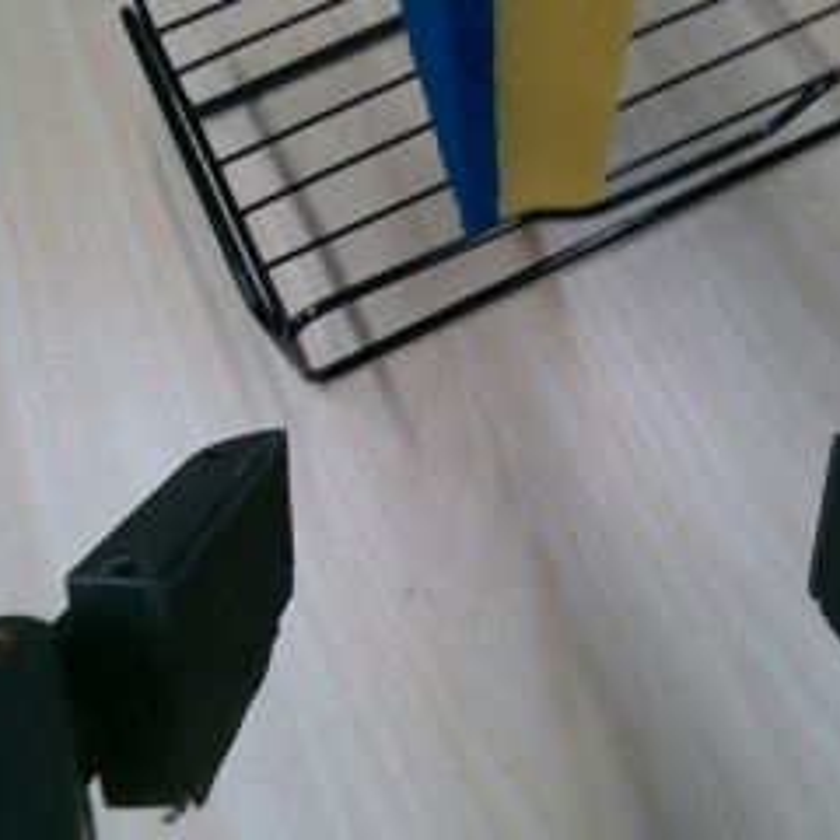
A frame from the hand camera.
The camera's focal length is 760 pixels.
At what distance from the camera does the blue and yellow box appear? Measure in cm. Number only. 14.2
